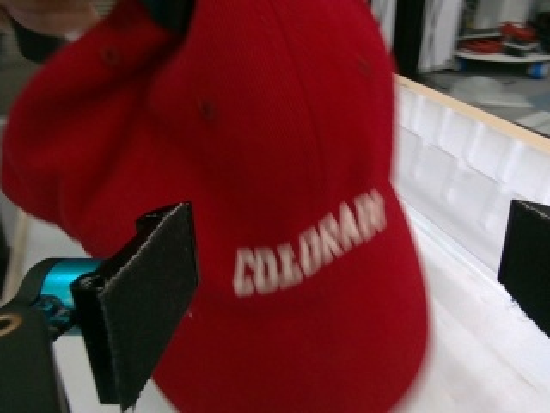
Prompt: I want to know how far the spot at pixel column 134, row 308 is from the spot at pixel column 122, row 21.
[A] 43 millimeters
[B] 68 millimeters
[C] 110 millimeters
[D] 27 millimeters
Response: [C]

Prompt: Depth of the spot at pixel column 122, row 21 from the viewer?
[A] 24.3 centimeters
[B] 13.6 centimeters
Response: [B]

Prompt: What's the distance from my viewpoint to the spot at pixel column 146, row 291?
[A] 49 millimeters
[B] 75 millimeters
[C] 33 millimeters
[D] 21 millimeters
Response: [B]

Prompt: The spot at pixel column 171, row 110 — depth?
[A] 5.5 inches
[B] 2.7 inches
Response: [A]

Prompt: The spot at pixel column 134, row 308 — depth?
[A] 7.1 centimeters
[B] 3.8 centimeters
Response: [A]

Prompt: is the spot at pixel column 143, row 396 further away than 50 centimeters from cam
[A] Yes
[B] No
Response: [B]

